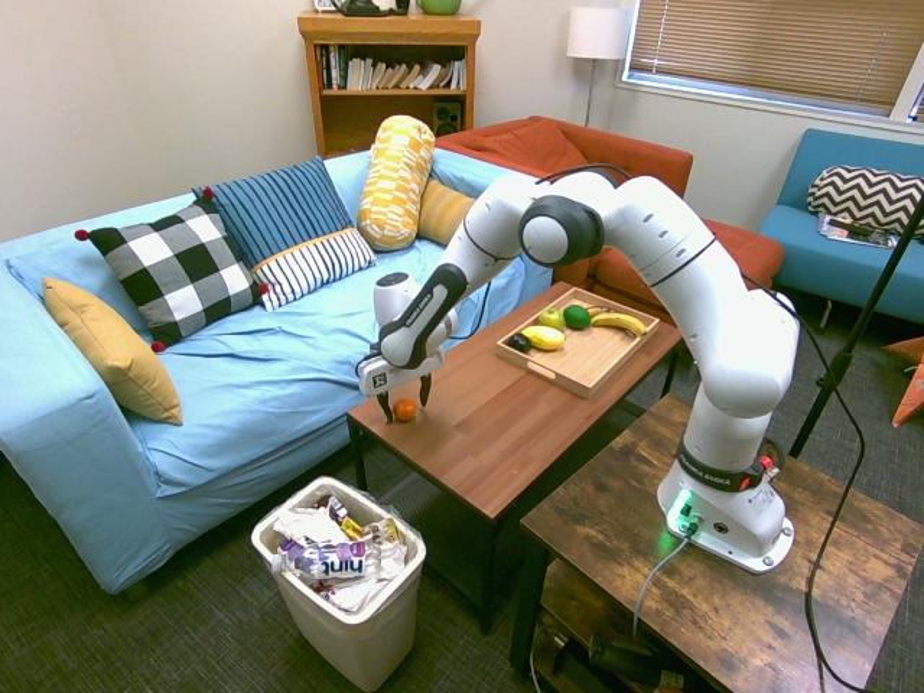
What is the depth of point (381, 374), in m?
1.222
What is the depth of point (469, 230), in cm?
94.0
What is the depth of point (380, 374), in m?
1.220
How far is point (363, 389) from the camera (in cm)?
121.7
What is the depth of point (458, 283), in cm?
95.4
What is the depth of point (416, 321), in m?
1.015
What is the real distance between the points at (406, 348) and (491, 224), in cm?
28.1
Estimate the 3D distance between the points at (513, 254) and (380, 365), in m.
0.412
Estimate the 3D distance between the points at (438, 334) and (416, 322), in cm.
8.2
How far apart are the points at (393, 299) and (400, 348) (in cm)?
12.6
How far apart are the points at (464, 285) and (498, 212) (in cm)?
13.4
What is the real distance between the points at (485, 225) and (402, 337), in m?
0.260
